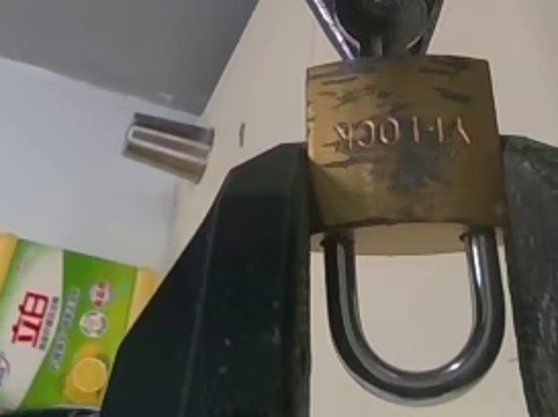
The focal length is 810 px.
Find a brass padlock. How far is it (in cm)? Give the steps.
Location: (403, 137)
Edge pixels: (326, 238), (503, 220)
Size in the image = √((503 - 326)² + (238 - 220)²) = 178 px
True size ≈ 2.2 cm
Distance from the camera = focal length × true size / size in the image = 810 × 2.2 / 178 = 10.0 cm
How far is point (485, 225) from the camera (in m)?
0.097
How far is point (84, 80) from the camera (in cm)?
92.4
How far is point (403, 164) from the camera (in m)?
0.097
